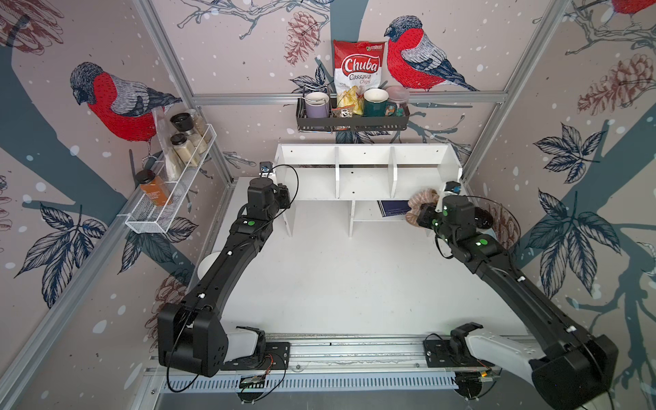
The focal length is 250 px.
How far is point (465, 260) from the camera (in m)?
0.54
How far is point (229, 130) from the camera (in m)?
1.08
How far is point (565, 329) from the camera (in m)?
0.41
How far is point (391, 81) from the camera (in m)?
0.94
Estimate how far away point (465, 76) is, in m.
0.92
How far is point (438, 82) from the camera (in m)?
0.94
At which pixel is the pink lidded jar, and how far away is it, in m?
(399, 96), 0.857 m
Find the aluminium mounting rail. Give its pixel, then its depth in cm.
(332, 354), 75.9 cm
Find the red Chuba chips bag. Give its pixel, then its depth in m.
(361, 67), 0.805 m
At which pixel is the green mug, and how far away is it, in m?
(376, 103), 0.811 m
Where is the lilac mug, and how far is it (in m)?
(317, 103), 0.816 m
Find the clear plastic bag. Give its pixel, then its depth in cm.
(172, 171), 71.4 cm
